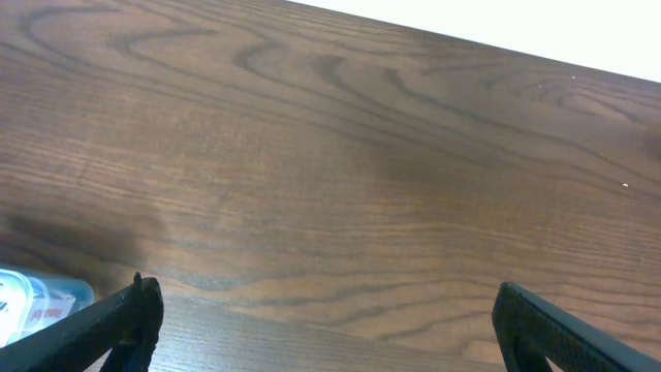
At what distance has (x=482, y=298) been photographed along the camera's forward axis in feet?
1.071

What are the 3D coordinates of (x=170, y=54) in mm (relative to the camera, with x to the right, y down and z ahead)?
(-174, -145, 370)

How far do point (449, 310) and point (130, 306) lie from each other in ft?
1.002

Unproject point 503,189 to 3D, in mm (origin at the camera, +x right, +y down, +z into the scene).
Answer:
(190, 5, 360)

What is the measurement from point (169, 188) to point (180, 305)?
112mm

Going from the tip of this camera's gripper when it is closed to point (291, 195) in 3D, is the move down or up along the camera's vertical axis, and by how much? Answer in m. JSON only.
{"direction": "up", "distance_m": 0.023}

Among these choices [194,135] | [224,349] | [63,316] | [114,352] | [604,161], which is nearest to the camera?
[114,352]

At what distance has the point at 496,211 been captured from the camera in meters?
0.353

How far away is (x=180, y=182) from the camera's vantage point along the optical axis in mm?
333

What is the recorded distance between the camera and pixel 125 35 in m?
0.372

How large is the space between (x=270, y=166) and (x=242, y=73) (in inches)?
4.48

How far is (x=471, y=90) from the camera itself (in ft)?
1.281

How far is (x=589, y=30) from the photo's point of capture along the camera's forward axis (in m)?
0.369

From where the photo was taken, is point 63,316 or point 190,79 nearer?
point 63,316

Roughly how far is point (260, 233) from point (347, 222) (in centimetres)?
8.6

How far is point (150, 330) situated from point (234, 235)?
0.780ft

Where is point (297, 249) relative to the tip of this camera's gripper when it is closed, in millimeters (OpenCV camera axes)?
(-28, 28, 230)

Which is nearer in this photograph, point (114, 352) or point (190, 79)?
point (114, 352)

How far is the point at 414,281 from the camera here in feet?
1.068

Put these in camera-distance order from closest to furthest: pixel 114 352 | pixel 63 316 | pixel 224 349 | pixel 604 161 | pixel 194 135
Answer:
1. pixel 114 352
2. pixel 63 316
3. pixel 224 349
4. pixel 194 135
5. pixel 604 161

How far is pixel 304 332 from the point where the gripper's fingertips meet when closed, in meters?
0.234

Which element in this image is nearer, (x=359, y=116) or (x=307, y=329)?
(x=307, y=329)

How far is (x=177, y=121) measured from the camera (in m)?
0.350

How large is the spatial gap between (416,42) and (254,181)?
0.254 meters

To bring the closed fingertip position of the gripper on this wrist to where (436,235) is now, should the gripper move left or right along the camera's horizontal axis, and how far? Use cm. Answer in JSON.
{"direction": "right", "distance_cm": 11.1}

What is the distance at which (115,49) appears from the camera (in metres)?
0.367

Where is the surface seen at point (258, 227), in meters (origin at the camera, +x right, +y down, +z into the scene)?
(-0.067, 0.042, 0.327)
